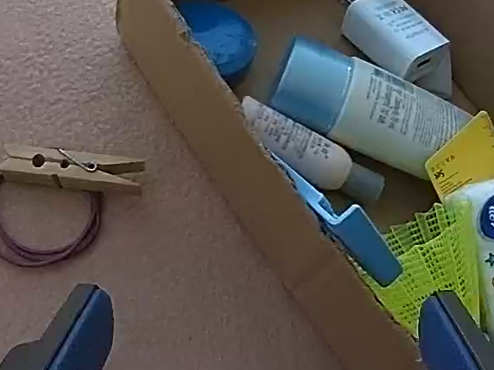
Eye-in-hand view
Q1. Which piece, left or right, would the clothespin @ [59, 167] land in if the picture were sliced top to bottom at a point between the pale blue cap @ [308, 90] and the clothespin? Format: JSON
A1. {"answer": "left"}

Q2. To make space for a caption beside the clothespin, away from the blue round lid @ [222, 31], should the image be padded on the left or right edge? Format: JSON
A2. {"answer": "left"}

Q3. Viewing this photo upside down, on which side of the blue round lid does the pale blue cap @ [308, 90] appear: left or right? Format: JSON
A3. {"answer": "left"}

